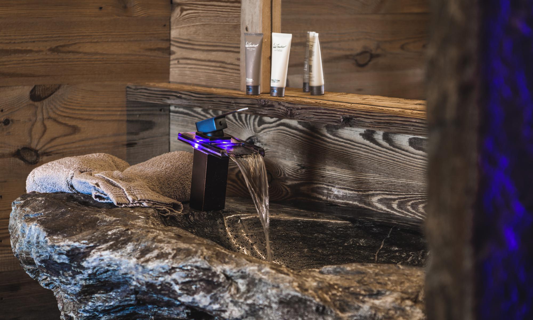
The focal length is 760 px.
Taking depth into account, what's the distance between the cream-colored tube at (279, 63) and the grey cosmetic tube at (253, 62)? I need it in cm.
Roughly 7.1 cm in a straight line.
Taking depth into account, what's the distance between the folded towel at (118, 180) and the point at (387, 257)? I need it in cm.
Roughly 56.4 cm in a straight line.
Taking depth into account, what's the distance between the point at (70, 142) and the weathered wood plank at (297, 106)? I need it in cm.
Roughly 61.7 cm in a straight line.
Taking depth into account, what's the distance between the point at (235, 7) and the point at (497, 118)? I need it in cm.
Roughly 103.7 cm in a straight line.
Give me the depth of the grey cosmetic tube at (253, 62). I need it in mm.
1709 mm from the camera.
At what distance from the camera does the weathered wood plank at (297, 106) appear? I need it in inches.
The depth is 63.2 in.
